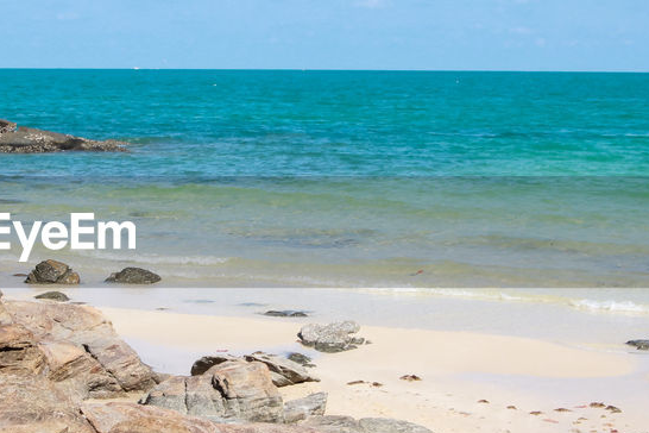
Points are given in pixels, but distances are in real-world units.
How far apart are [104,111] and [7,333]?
6764 cm

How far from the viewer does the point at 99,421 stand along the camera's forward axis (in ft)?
26.9

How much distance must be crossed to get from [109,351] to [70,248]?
11.1 metres

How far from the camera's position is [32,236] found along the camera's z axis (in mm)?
22659

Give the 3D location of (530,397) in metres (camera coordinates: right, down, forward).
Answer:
(2.13, 1.90, 11.99)

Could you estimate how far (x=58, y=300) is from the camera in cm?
1447

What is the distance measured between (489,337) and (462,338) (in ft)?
1.18

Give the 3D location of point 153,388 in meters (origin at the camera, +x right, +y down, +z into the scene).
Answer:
(-1.65, 1.67, 10.64)

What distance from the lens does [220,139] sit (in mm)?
51362

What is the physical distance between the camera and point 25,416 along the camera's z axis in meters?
8.01

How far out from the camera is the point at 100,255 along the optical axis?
811 inches

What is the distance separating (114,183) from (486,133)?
27721mm

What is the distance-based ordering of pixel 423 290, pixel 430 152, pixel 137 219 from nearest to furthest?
pixel 423 290, pixel 137 219, pixel 430 152

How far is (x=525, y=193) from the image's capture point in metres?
32.3

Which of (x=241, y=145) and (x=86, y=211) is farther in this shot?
(x=241, y=145)

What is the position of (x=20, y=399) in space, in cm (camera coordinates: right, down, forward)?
(-229, 138, 818)

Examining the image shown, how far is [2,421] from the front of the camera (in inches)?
311

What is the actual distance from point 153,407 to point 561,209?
2091 centimetres

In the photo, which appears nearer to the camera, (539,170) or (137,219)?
(137,219)

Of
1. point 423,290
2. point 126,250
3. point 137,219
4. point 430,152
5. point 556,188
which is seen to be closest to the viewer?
point 423,290

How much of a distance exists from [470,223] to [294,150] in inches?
832

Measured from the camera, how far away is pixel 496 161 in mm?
42830

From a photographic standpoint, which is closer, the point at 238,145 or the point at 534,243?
the point at 534,243
